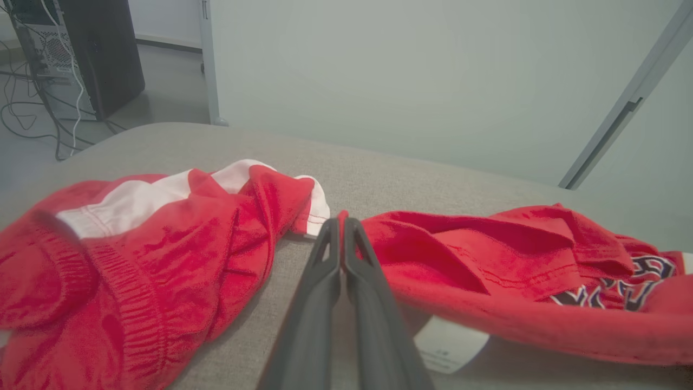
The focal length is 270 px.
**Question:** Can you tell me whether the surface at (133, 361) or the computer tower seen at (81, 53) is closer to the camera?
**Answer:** It looks like the surface at (133, 361) is nearer.

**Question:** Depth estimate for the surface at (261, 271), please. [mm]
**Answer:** Somewhere near 161 mm.

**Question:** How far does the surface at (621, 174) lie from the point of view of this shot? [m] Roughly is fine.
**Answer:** Depth: 0.70 m.

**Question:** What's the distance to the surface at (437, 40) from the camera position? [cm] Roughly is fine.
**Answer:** Estimated at 55 cm.

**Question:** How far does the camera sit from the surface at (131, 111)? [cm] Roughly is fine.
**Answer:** 121 cm, roughly.

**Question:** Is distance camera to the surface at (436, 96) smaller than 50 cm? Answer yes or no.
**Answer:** No

